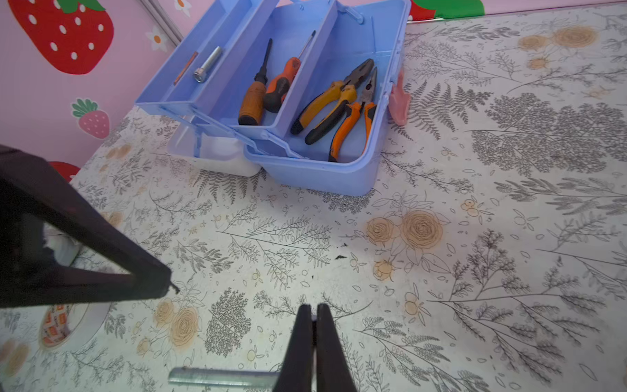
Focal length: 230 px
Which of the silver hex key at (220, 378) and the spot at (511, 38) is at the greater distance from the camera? The spot at (511, 38).
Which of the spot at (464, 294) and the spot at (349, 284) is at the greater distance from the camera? The spot at (349, 284).
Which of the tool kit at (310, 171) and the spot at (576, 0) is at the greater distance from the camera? The spot at (576, 0).
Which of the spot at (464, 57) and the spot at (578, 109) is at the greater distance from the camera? The spot at (464, 57).
